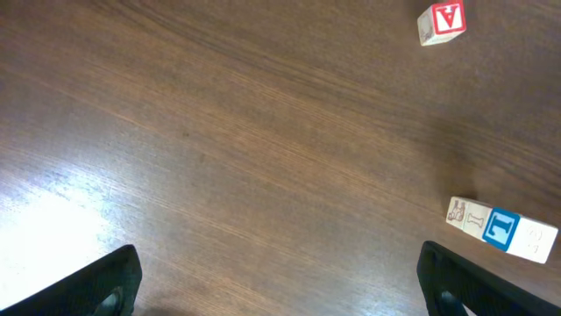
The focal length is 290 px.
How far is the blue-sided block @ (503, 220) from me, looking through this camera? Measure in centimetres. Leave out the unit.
23.2

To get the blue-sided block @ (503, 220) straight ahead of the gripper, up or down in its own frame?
down

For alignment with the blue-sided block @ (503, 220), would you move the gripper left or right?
right

